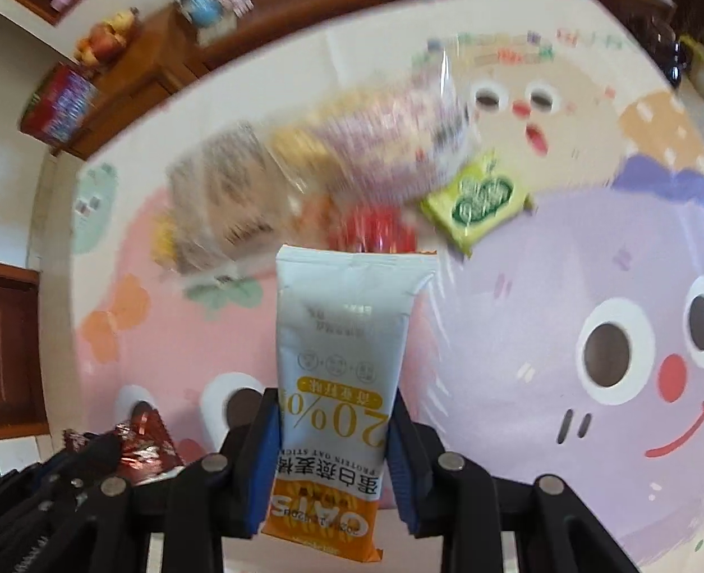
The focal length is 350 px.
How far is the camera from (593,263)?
18.3 cm

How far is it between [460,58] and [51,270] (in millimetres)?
2015

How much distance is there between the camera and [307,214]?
204 millimetres

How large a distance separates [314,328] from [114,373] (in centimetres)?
27.6

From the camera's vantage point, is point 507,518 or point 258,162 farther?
point 258,162

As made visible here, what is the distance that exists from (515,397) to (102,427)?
36.6 cm

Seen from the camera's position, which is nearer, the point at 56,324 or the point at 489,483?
the point at 489,483

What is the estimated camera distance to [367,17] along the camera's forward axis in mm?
257

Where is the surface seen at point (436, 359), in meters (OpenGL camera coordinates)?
(0.051, -0.044, -0.199)

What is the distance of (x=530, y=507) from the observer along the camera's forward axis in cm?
6.1

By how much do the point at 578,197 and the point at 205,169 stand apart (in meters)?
0.254

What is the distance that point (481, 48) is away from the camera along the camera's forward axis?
8.87 inches

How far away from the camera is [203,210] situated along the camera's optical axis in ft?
0.673

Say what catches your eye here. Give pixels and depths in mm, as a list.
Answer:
- green packet [478, 199]: 191 mm

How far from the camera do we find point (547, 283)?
0.622 feet

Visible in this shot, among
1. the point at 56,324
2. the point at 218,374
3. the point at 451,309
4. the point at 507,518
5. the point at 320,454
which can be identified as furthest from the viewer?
the point at 56,324

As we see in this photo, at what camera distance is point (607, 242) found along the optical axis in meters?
0.182

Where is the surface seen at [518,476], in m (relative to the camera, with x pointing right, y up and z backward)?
(0.107, -0.116, -0.174)
